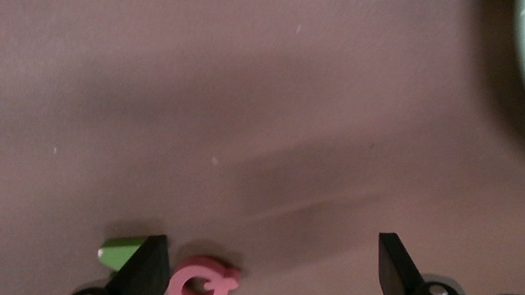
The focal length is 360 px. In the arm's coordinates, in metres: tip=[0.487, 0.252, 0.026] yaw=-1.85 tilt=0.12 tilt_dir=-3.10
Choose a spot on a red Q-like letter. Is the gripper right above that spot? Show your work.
Red Q-like letter: at (201, 285)
Spot straight below the gripper: (274, 205)
Offset right in the picture: about -0.043 m
Offset up in the picture: about -0.048 m
Picture right, in the arm's axes = (cos(yaw), sin(yaw)) = (cos(-1.85), sin(-1.85)) = (-0.276, -0.961)
Picture up, in the arm's axes = (-sin(yaw), cos(yaw)) = (0.961, -0.276)
Move = offset right * picture right + offset up * picture up = -0.043 * (-0.276, -0.961) + (-0.048) * (0.961, -0.276) = (-0.034, 0.055) m
New position = tip + move = (0.487, 0.252) + (-0.034, 0.055) = (0.453, 0.307) m
Length of the move = sqrt((-0.034)^2 + 0.055^2) = 0.065 m
Lined up (within 0.02 m)? 0.065 >= 0.02, so no
